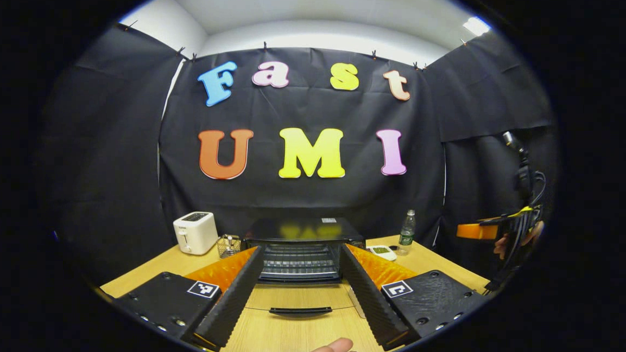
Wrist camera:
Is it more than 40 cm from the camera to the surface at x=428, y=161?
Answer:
yes
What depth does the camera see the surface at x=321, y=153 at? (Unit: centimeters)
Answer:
About 83.8 cm from the camera.
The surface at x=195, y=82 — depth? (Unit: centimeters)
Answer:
About 71.7 cm.
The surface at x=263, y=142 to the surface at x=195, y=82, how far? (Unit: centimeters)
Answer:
Around 65.3 cm, point to point.
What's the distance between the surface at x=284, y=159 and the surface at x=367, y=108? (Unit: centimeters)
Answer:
Estimated: 55.7 cm.
